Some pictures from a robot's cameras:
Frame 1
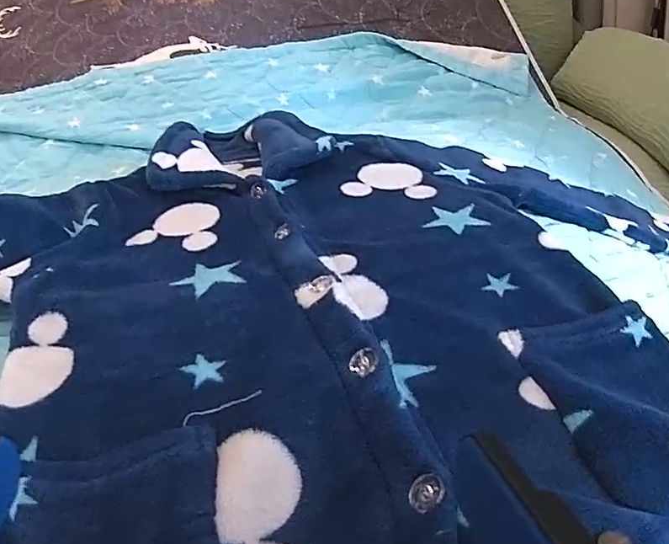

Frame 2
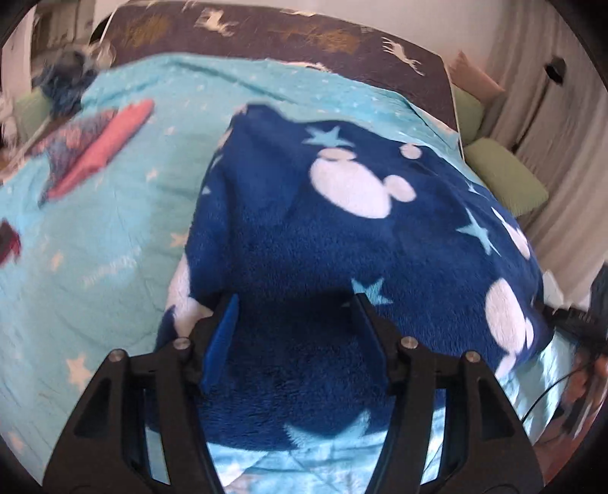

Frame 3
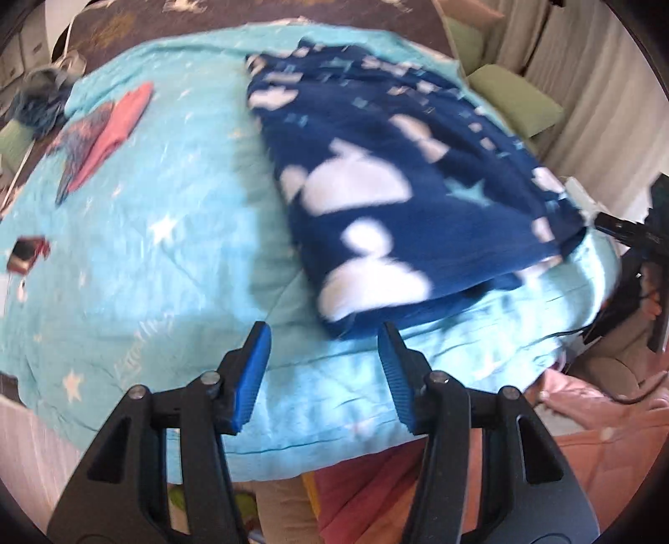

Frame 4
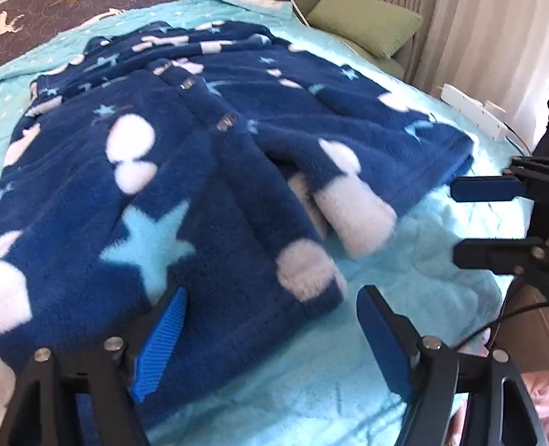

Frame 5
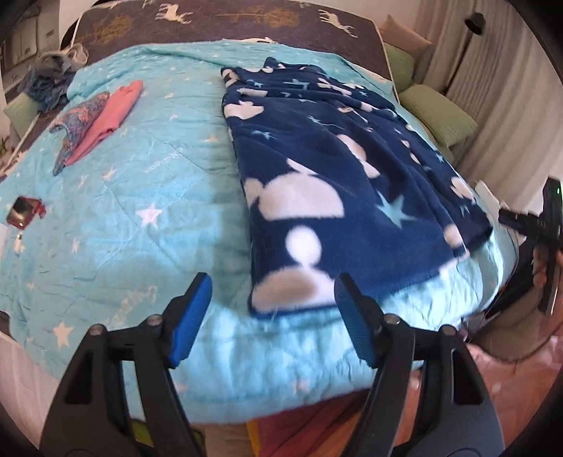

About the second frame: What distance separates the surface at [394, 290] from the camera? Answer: 11.6 cm from the camera.
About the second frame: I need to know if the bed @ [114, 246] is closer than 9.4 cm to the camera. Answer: No.
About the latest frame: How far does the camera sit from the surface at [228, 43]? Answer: Roughly 69.5 cm from the viewpoint.
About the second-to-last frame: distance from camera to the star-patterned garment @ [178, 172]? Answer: Close to 14.0 cm.
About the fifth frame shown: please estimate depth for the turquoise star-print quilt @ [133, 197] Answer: About 18.5 cm from the camera.
